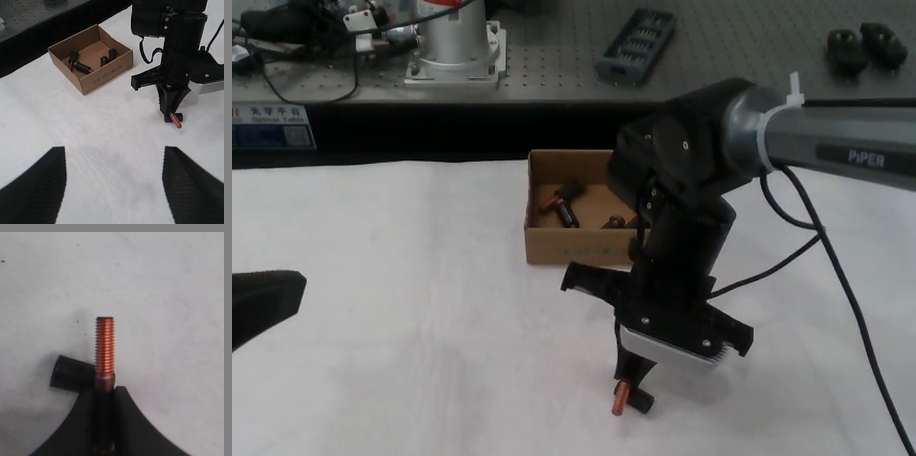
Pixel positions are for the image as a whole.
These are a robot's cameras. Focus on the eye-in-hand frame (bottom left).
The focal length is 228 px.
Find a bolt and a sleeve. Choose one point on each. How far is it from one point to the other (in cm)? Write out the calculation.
Bolt: at (105, 346), depth: about 10.5 cm
Sleeve: at (65, 371), depth: about 13.2 cm
Gap across the image: about 2.7 cm
Depth gap = 13.2 - 10.5 = 2.7 cm
Distance = sqrt(gap across the image^2 + depth gap^2) = sqrt(2.7^2 + 2.7^2) = 3.8 cm
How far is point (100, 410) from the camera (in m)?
0.10
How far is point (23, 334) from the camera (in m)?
0.13
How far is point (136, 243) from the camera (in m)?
0.14
